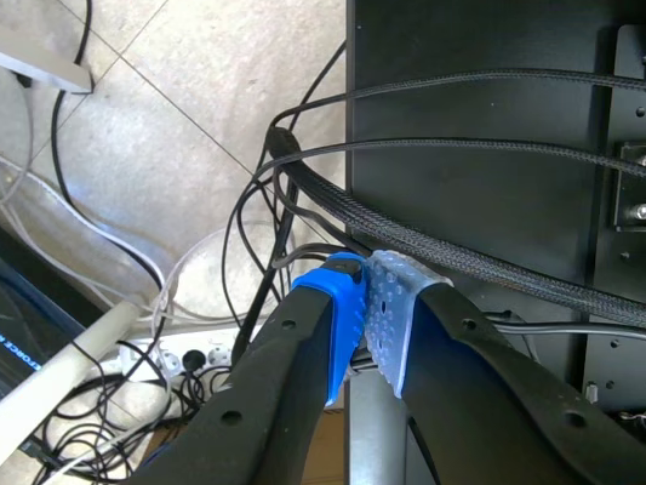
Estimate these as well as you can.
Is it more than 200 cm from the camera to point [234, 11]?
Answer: No
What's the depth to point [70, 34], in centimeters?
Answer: 72.4 cm
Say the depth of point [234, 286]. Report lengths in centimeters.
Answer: 79.2 cm
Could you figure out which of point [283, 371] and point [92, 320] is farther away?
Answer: Point [92, 320]
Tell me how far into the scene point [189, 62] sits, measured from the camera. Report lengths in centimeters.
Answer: 74.3 cm
